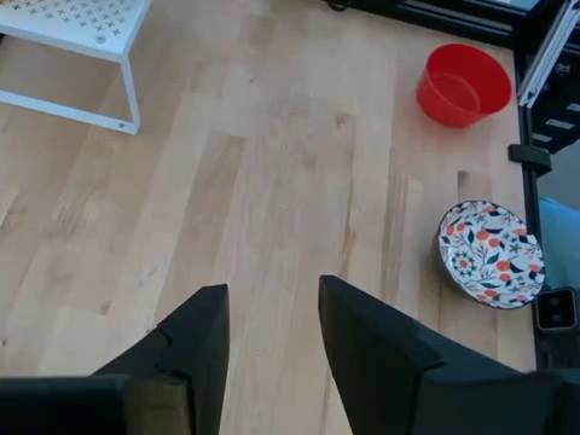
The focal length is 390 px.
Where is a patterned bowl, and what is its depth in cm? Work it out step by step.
Location: (489, 249)
Edge pixels: (459, 286), (523, 222)
Apparent size = sqrt((523 - 459)^2 + (286 - 222)^2) = 91 px
Real size ≈ 9.9 cm
Depth = focal length * real size / apparent size = 390 * 9.9 / 91 = 42.4 cm
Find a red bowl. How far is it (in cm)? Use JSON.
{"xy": [463, 91], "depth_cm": 56.3}
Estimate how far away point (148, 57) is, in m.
0.529
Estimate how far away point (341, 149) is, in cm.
50.6
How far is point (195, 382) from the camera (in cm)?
6.3
